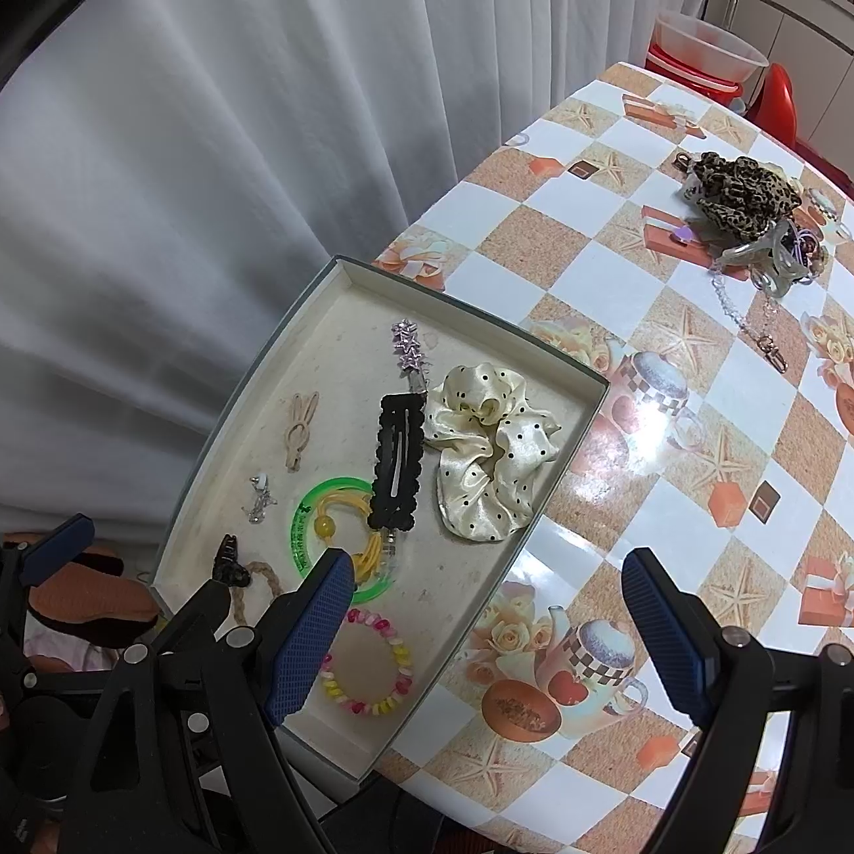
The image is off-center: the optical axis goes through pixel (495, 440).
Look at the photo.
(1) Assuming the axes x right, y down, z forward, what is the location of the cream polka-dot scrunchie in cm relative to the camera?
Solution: [-0.3, -1.5, 21.7]
